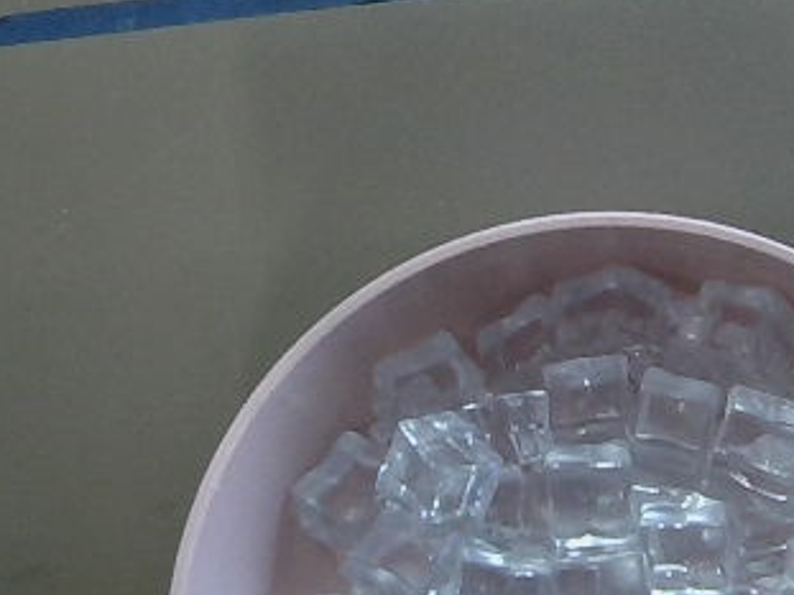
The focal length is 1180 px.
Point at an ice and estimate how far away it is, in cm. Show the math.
Location: (333, 496)
Edges: (306, 532), (382, 452)
Size in pixels = sqrt((382 - 306)^2 + (532 - 452)^2) = 110 px
True size: about 2.9 cm
Distance from the camera = focal length * true size / size in pixels = 1180 * 2.9 / 110 = 31.1 cm
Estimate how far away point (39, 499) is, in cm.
37.1
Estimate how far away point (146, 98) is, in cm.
37.8
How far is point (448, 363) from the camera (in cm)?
31.9
